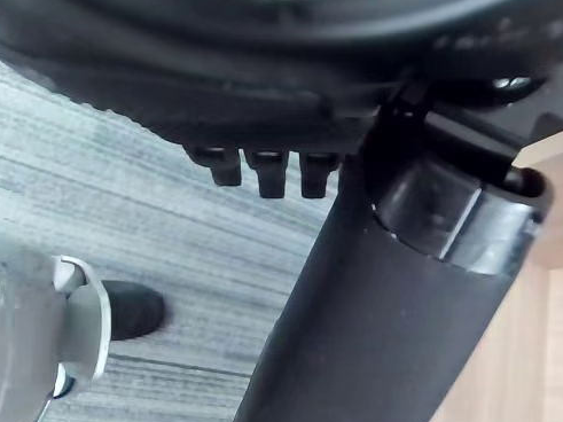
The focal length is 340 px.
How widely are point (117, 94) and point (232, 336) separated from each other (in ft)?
1.469

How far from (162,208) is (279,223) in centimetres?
16.1

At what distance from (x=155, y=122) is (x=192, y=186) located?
17.32 inches

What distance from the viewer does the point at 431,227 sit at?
0.042m

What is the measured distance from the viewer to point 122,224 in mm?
452

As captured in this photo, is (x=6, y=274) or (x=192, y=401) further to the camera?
(x=192, y=401)

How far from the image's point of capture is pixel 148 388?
0.413 m

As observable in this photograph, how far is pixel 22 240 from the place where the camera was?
16.39 inches

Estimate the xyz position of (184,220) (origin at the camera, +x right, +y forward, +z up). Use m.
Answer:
(-0.130, 0.479, -0.015)

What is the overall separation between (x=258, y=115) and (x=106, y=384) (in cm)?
45.1

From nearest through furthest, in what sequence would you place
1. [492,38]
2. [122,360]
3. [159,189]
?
[492,38] < [122,360] < [159,189]

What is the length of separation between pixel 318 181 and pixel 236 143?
0.174ft

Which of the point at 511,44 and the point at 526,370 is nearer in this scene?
the point at 511,44

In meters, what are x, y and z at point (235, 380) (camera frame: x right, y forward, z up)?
(-0.063, 0.447, -0.227)

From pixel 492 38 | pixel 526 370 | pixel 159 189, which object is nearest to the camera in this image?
pixel 492 38

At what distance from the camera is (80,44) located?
45 millimetres

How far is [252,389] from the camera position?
6.1cm

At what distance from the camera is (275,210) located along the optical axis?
529 millimetres

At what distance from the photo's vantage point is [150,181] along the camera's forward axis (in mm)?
477

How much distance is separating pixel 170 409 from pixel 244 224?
25.6 cm

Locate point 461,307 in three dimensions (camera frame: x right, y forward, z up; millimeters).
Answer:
(24, 43, -13)

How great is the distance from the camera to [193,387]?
1.406ft

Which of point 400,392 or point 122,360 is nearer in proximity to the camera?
point 400,392
